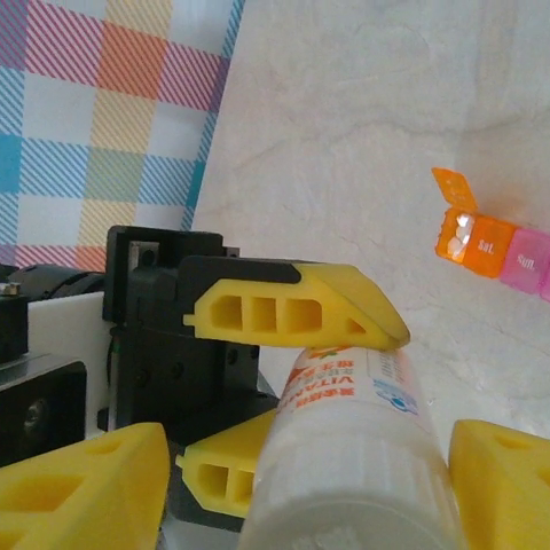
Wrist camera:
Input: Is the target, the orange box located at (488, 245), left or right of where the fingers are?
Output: right
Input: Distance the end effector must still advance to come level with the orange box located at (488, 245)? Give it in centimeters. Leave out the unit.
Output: 22.4
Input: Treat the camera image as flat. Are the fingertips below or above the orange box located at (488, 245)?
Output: below
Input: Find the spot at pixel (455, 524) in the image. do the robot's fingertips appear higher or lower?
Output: higher
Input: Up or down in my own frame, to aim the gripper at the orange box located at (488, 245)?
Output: down
